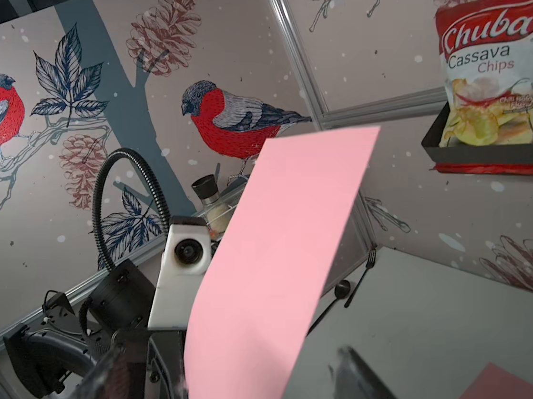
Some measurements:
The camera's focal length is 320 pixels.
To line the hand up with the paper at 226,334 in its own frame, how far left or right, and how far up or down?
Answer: left by 0.1 cm and down by 4.0 cm
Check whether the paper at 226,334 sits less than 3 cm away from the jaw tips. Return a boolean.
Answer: false
